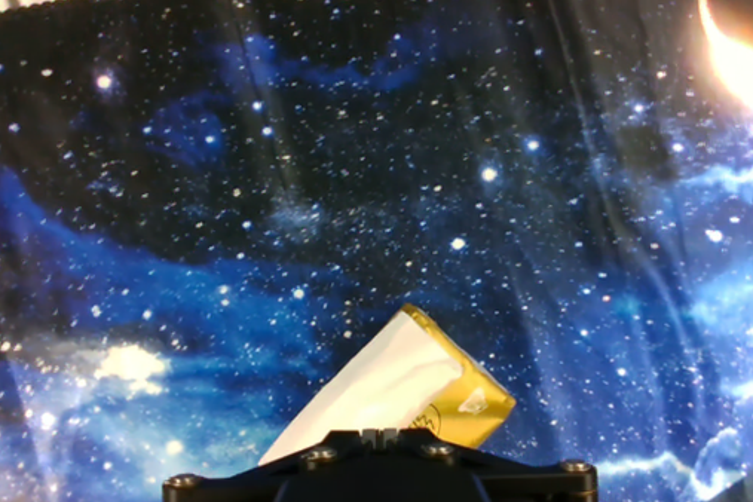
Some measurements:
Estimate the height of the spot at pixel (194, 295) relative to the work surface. 0.000 m
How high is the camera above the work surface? 0.465 m
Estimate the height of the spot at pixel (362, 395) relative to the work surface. 0.064 m
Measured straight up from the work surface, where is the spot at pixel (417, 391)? 0.063 m
